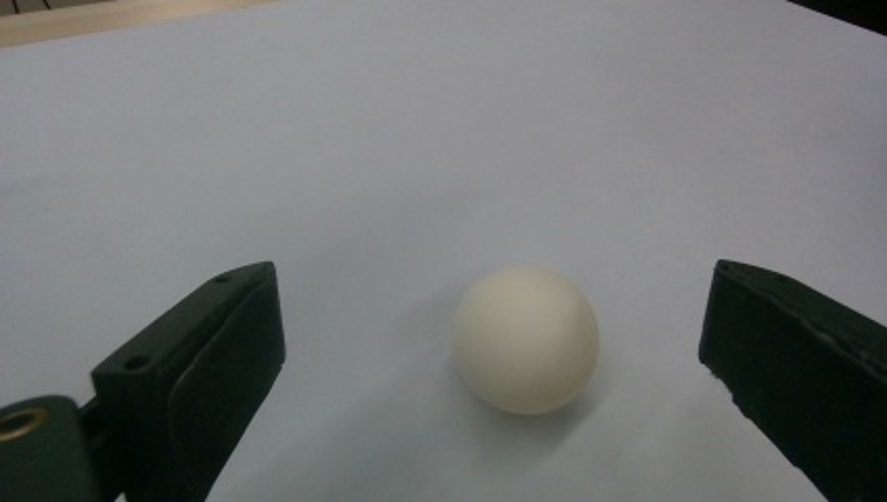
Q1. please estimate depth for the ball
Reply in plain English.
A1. 11.1 centimetres from the camera.

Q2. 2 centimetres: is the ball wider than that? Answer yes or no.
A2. Yes

